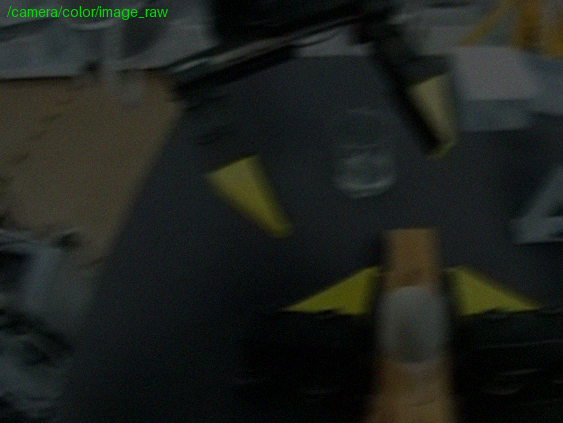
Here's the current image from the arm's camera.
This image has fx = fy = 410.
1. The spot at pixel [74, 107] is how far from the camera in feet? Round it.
8 feet
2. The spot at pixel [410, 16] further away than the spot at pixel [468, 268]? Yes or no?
yes
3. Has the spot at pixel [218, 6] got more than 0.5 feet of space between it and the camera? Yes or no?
yes
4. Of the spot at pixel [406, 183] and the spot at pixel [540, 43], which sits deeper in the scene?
the spot at pixel [540, 43]
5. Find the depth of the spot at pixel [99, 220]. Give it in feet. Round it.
5 feet
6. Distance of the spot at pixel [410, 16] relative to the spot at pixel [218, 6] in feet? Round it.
6 feet
